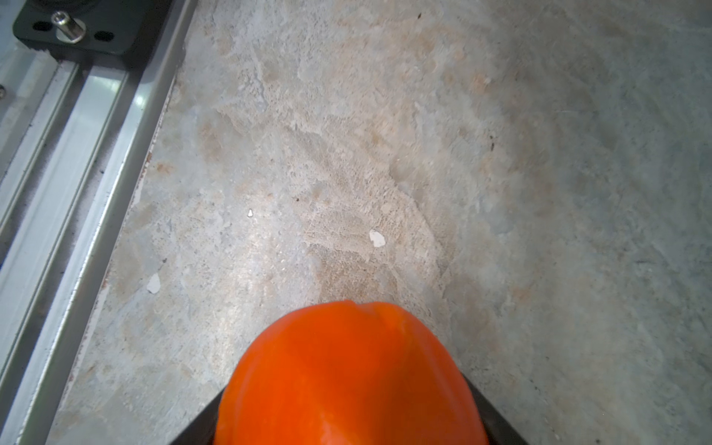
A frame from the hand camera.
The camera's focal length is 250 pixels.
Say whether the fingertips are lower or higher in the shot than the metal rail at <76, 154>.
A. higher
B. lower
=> B
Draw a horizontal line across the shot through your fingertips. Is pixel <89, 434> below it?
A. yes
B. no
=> A
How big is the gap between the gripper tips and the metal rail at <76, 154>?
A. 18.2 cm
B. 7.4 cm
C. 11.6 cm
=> A
